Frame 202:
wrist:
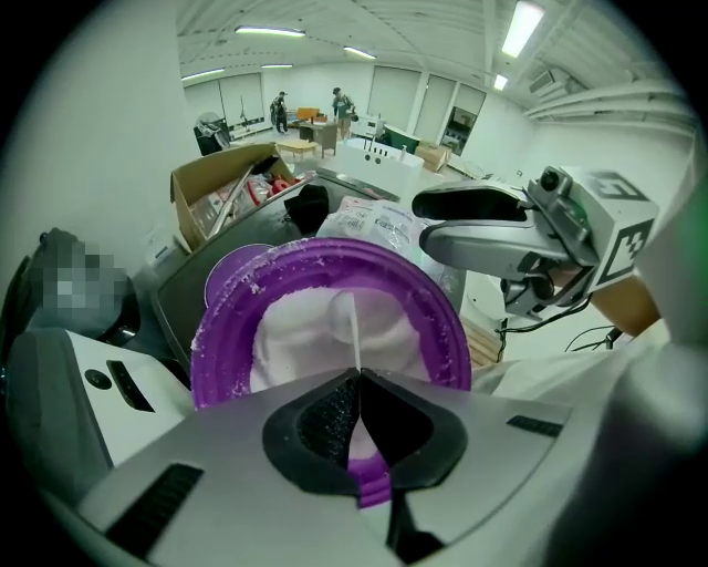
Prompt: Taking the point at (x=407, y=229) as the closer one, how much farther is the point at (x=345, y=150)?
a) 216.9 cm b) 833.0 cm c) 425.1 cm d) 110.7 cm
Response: a

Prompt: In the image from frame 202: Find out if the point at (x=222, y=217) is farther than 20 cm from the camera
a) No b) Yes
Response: b

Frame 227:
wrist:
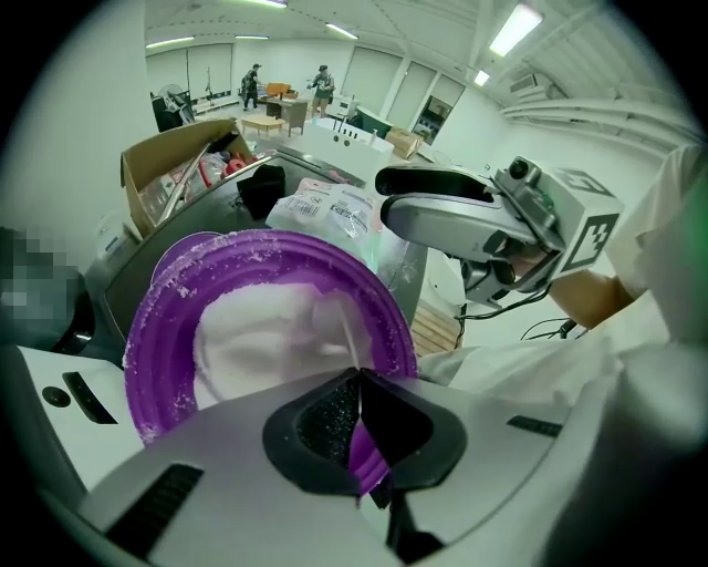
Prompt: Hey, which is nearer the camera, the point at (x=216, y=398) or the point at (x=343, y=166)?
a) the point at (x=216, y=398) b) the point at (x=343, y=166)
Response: a

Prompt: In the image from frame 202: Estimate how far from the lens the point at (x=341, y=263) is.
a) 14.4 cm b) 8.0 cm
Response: a

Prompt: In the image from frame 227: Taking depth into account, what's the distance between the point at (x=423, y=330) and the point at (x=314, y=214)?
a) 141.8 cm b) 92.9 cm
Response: a

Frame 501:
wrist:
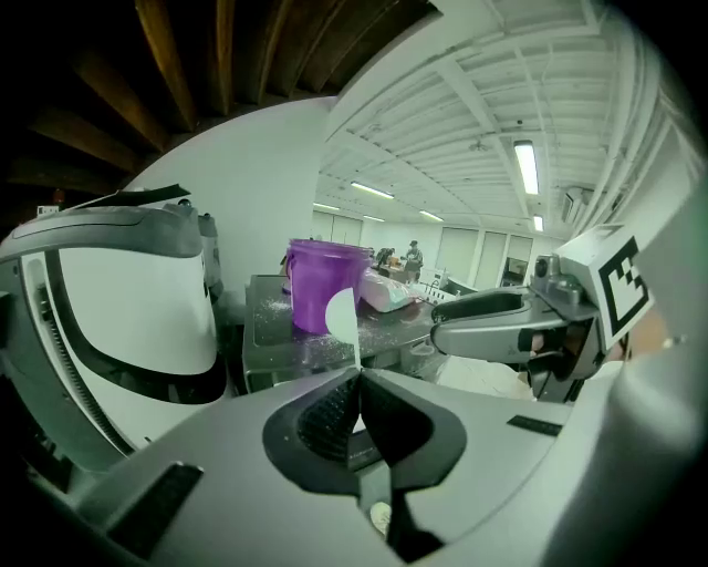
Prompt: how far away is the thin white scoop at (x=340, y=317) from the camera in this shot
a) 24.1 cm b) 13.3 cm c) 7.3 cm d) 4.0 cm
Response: b

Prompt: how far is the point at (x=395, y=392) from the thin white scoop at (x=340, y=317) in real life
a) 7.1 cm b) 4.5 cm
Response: a

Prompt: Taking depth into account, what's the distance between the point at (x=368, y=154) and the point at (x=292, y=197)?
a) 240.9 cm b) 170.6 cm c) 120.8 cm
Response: b

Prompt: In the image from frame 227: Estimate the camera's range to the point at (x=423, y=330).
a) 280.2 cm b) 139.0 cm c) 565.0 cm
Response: b

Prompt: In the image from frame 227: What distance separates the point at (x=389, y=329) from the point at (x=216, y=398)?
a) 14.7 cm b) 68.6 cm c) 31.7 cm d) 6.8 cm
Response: a

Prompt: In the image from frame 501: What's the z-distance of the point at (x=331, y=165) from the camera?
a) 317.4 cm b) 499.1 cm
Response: a

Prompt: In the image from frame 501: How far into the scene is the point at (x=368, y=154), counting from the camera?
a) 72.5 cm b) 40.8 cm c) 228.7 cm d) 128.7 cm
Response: c

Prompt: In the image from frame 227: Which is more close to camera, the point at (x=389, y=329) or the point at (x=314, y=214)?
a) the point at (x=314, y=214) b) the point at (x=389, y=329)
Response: b

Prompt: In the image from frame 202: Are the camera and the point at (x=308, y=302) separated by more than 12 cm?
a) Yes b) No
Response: a

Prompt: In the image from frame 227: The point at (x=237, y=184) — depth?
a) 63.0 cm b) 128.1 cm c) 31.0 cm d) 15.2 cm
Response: c

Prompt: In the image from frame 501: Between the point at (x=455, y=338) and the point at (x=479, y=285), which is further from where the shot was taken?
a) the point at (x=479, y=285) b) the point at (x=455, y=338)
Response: a

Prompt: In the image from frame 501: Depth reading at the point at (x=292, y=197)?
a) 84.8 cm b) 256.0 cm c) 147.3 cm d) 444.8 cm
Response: c

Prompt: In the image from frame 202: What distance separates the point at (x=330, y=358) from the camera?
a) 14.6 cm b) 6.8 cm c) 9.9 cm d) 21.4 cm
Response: a

